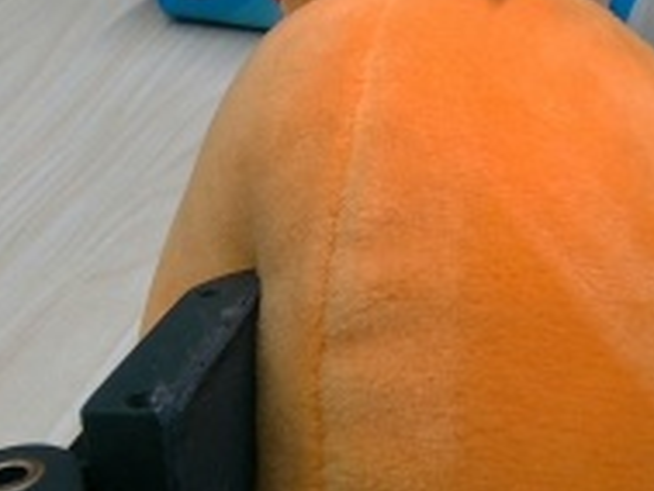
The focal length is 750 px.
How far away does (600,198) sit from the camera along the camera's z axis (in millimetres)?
77

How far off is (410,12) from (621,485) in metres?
0.060

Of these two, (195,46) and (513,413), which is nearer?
(513,413)

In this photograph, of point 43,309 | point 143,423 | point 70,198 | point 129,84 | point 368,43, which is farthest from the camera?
point 129,84

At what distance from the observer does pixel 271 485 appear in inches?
2.87

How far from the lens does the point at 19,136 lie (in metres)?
0.306

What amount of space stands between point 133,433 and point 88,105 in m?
0.273

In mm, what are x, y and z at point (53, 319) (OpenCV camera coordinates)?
(-78, 22, 232)

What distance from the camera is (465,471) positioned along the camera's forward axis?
6.4cm

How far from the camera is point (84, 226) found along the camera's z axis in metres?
0.261

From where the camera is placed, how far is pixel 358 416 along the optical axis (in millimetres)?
67

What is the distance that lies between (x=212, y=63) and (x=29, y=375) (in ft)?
0.521

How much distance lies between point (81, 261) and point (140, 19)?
6.30 inches

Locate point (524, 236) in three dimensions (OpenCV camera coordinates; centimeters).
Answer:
(1.9, -0.1, 7.2)

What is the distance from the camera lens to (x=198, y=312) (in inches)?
3.15

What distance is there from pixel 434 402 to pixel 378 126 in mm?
31

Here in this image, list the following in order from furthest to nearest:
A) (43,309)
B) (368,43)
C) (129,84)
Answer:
(129,84), (43,309), (368,43)

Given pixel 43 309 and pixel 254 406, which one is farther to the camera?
pixel 43 309

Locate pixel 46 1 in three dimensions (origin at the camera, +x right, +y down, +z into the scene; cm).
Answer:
(-13.2, -11.7, 39.0)

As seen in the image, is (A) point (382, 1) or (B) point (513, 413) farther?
(A) point (382, 1)

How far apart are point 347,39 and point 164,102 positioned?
23.1cm

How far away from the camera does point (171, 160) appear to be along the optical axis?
28.1cm

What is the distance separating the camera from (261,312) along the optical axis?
0.264 feet
